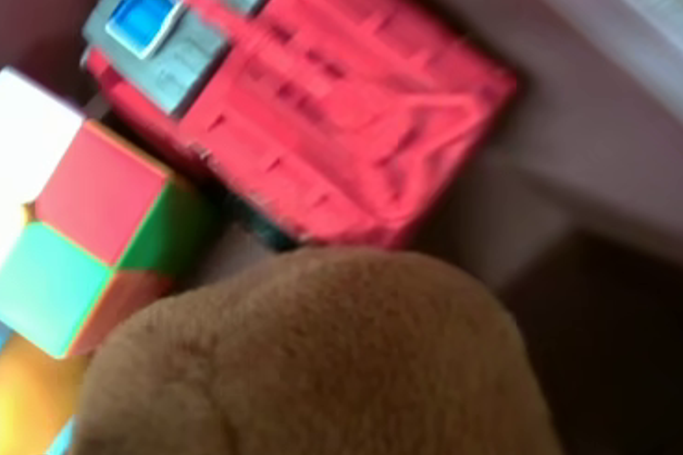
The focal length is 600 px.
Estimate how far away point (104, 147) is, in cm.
13.8
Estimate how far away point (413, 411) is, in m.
0.086
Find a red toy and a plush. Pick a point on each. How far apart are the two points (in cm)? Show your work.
Red toy: pixel (335, 110), depth ≈ 11.2 cm
Plush: pixel (298, 367), depth ≈ 8.7 cm
Offset in the image plane ≈ 4.5 cm
Depth offset = 11.2 - 8.7 = 2.5 cm
Straight-line distance = √(offset in the image plane² + depth offset²) = √(4.5² + 2.5²) = 5.1 cm
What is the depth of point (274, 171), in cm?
11.4
